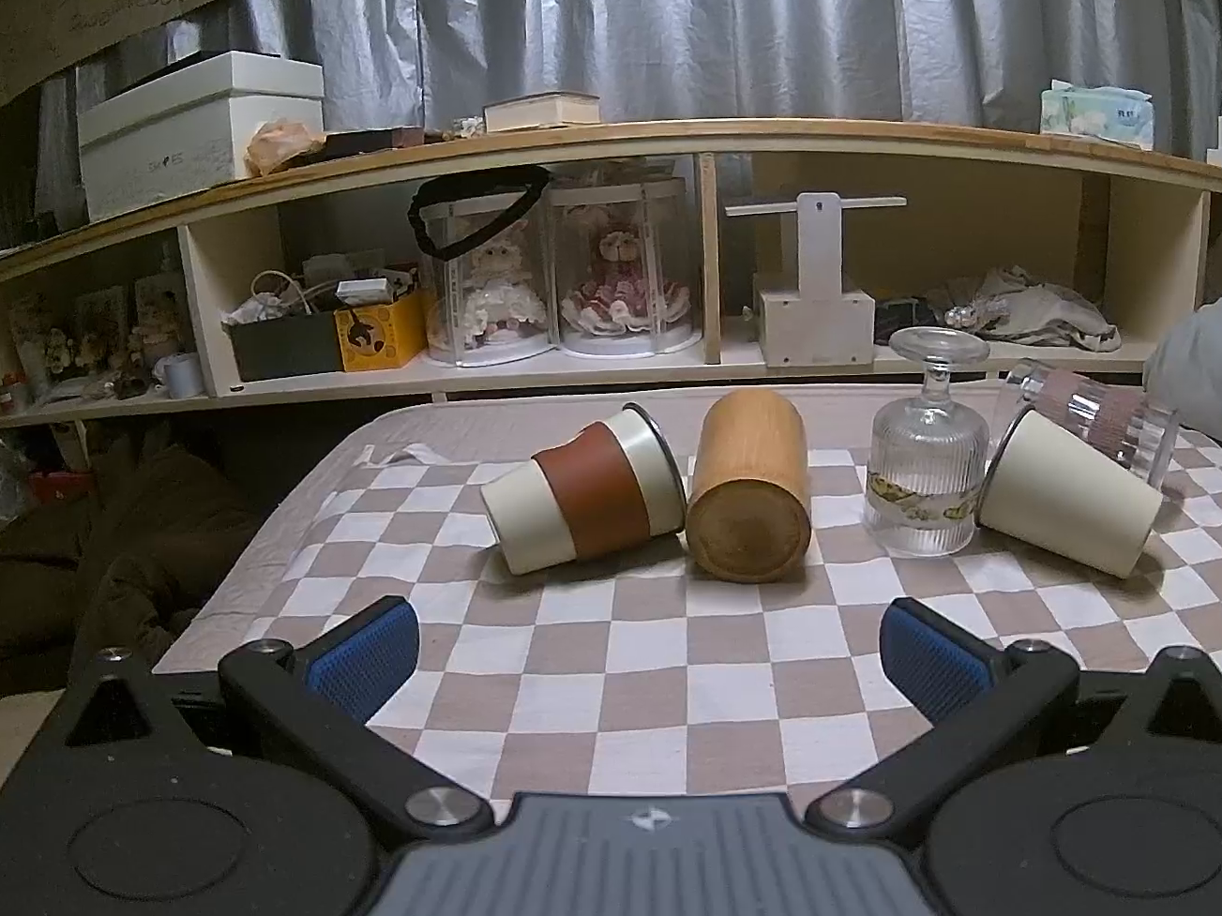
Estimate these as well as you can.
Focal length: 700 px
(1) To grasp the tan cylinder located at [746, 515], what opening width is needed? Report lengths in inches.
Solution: 2.5 inches
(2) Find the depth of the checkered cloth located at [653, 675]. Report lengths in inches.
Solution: It's roughly 12.5 inches from the lens.
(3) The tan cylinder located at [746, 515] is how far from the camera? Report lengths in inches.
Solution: 14.3 inches, roughly.
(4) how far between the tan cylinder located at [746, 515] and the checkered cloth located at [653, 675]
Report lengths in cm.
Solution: Looks like 9.8 centimeters.
